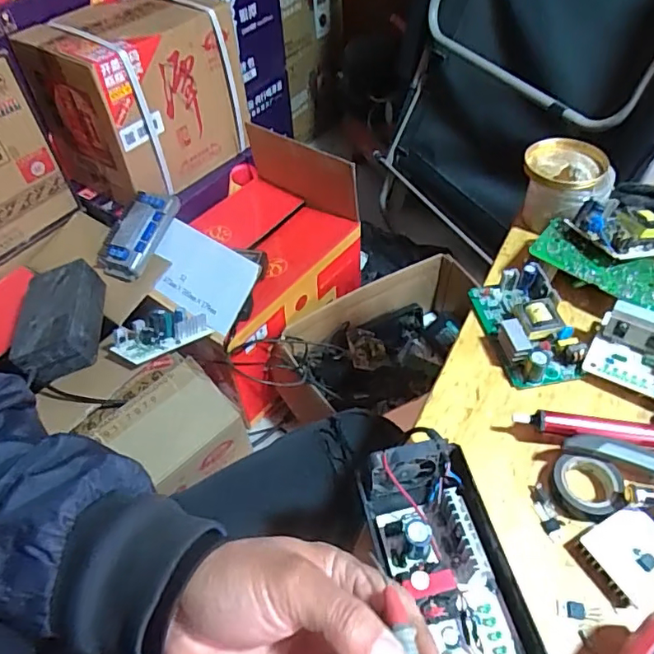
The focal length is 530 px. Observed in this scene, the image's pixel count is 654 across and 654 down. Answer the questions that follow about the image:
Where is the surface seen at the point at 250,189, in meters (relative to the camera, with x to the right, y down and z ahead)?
(-0.167, -0.303, 1.154)

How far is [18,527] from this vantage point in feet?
0.961

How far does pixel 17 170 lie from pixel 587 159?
34.88 inches

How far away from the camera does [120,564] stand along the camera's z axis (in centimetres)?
28.5

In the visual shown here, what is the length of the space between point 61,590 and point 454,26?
49.77 inches

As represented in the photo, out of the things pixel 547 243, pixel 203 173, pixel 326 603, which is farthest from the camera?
pixel 203 173

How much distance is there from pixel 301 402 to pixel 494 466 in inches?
24.78

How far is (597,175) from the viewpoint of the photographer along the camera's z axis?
0.566 meters

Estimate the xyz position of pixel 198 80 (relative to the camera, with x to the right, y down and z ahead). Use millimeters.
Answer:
(-231, -443, 942)

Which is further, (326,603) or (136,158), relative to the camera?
(136,158)

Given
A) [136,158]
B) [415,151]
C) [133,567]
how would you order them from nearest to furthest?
[133,567] < [136,158] < [415,151]

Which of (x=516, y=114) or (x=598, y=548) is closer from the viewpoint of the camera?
(x=598, y=548)

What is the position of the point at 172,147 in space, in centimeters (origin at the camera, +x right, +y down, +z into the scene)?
(-28.7, -33.6, 98.0)

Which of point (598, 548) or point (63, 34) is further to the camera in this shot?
point (63, 34)

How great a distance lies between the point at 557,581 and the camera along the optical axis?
0.377 meters

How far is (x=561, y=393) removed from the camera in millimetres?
478

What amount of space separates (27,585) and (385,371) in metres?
0.824

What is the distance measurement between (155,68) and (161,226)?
26.3 centimetres

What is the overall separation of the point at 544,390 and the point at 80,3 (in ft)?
3.332

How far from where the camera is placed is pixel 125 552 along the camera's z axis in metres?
0.288

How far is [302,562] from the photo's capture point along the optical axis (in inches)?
10.59

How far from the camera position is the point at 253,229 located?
1.233m

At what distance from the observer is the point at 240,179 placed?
3.703 feet
